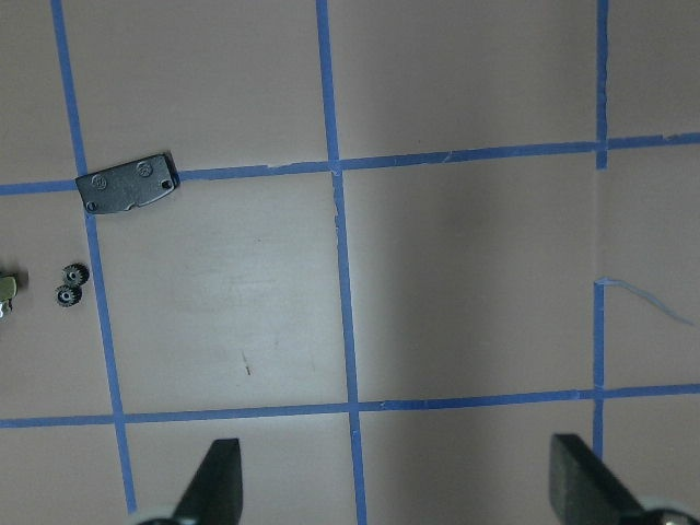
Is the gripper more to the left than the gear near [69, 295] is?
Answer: no
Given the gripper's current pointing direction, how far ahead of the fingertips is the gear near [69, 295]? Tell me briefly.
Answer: 13.0 inches.
